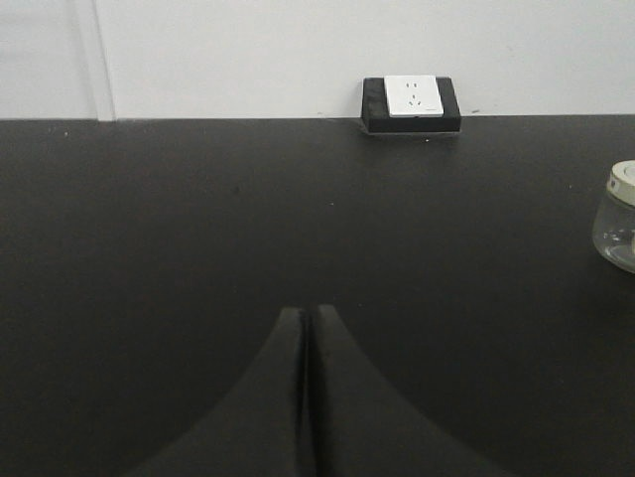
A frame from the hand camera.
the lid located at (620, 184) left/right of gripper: right
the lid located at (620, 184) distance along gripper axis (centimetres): 28
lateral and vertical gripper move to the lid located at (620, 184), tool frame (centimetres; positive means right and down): (26, 5)
